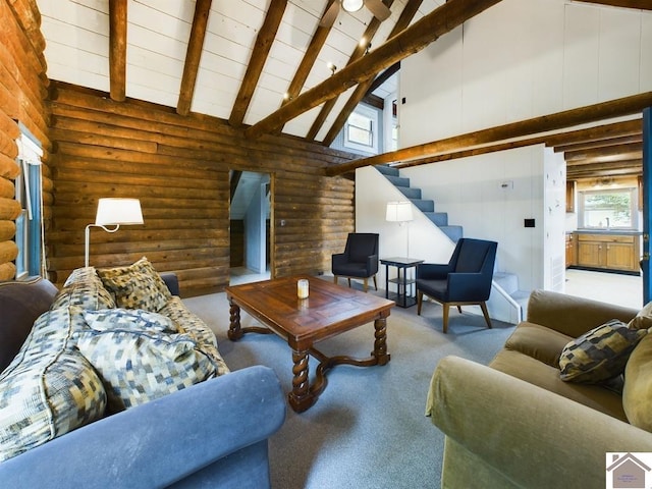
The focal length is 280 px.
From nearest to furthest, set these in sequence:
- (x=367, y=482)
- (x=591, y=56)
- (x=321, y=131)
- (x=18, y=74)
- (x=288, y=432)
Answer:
(x=367, y=482) < (x=288, y=432) < (x=18, y=74) < (x=591, y=56) < (x=321, y=131)

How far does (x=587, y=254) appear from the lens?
6484mm

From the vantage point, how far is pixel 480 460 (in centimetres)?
102

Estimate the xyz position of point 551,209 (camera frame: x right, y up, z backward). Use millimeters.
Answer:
(3304, 515, -4156)

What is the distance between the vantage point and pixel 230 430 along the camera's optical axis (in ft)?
2.85

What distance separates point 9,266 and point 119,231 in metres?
2.06

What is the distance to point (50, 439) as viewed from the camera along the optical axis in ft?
2.30

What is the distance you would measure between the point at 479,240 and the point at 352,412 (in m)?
2.58

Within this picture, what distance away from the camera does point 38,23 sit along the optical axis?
2.69m

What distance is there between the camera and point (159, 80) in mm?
3947

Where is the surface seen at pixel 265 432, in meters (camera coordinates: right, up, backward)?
(-0.20, -0.62, -0.93)

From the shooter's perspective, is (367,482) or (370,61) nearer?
(367,482)

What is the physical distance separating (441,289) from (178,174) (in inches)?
163

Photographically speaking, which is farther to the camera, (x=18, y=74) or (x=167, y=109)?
(x=167, y=109)

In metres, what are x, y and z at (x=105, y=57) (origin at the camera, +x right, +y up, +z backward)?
(-2.71, 2.29, -3.48)

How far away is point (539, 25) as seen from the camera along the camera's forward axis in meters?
4.05

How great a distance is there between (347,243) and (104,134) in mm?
3966

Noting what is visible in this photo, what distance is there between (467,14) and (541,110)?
8.33 ft

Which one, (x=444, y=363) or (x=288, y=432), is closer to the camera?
(x=444, y=363)

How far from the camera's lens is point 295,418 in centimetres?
176

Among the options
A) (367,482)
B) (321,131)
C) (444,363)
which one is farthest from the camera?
(321,131)

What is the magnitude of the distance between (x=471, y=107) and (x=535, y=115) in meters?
1.01

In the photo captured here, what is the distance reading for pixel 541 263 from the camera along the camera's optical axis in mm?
3914
